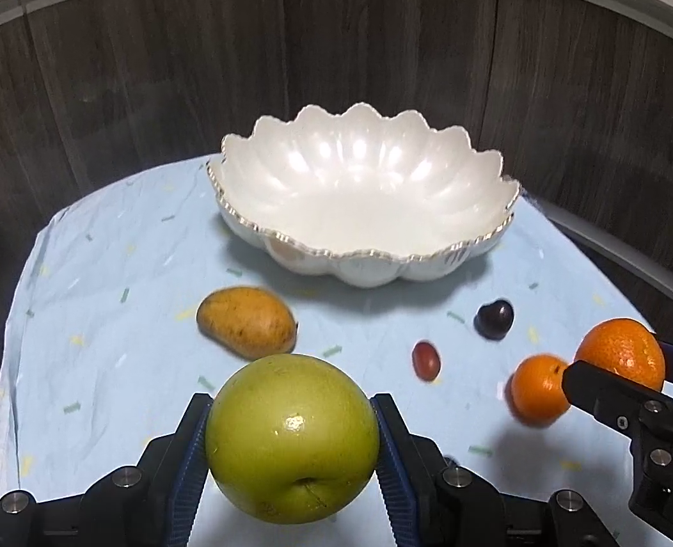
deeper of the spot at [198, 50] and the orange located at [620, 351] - the spot at [198, 50]
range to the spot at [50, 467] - 18 centimeters
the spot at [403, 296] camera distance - 31 centimeters
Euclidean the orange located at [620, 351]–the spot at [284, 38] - 72 centimeters
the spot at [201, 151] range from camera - 61 centimeters
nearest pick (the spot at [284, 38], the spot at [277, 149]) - the spot at [277, 149]
